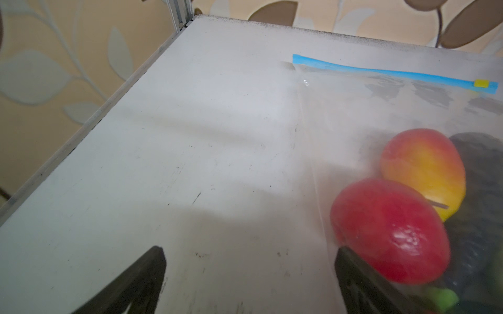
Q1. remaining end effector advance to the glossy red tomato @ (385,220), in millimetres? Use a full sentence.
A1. To be level with the glossy red tomato @ (385,220), the gripper must still advance 12 millimetres.

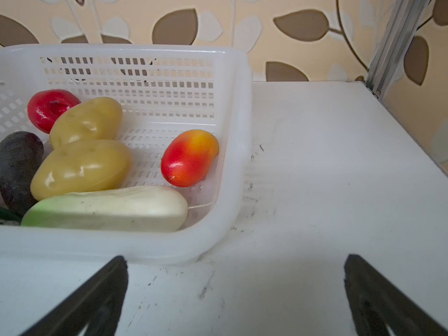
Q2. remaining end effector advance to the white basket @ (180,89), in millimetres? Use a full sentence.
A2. To be level with the white basket @ (180,89), the gripper must still advance 263 millimetres.

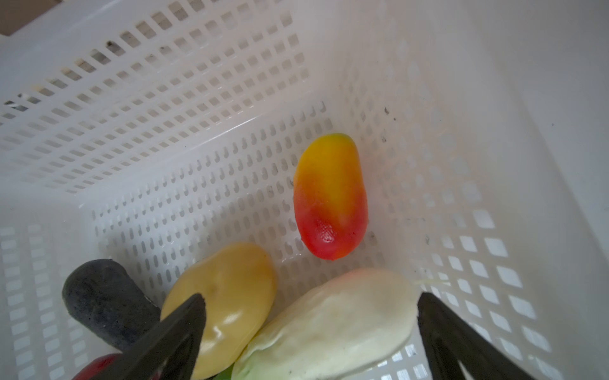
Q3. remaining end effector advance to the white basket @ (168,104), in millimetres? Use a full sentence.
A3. To be level with the white basket @ (168,104), the gripper must still advance 106 millimetres.

